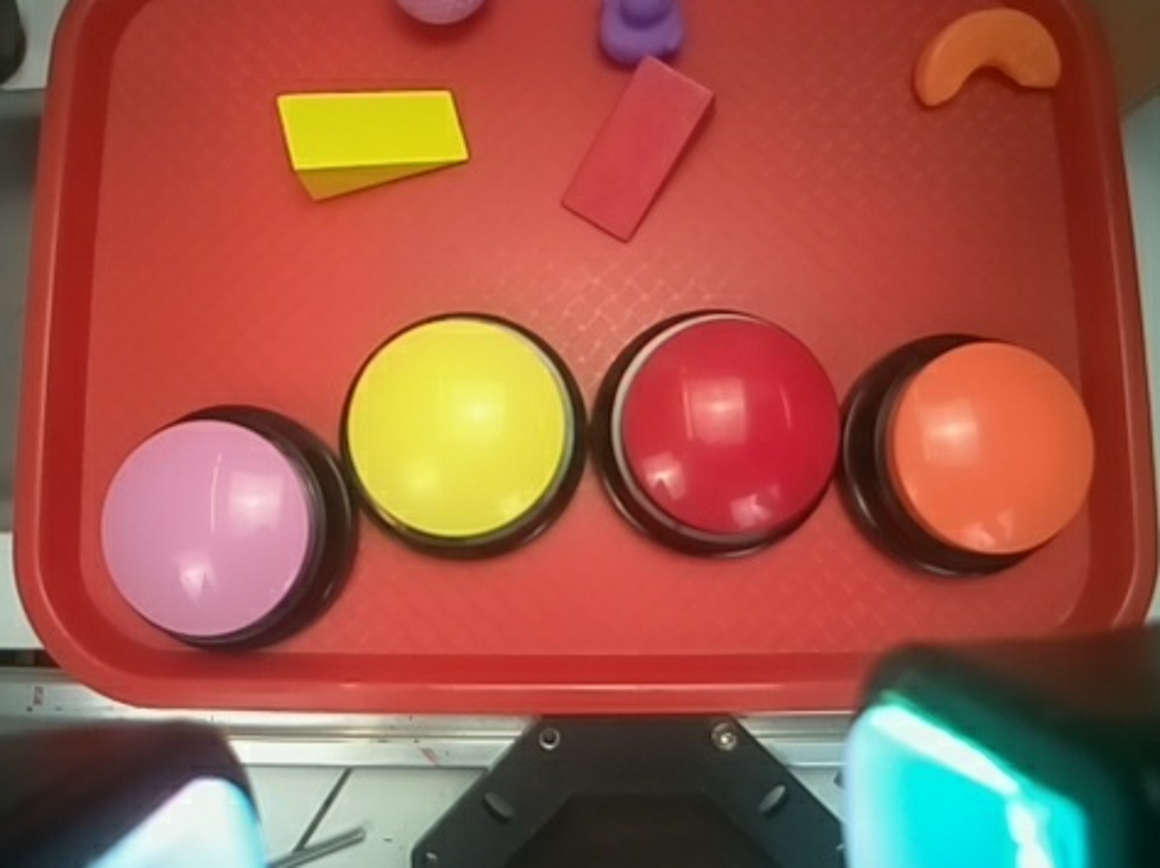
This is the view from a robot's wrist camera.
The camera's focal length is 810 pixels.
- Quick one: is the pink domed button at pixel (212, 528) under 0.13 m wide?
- yes
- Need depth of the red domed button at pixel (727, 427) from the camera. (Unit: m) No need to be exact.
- Looks like 0.26 m.
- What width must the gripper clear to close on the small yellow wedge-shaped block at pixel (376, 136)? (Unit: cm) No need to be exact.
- 3 cm or so.
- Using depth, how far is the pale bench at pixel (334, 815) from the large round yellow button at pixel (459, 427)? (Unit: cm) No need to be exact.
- 15 cm
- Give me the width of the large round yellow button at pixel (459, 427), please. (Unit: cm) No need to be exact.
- Best guess: 8 cm.
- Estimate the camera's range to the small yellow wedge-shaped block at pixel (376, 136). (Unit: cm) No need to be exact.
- Maybe 29 cm.
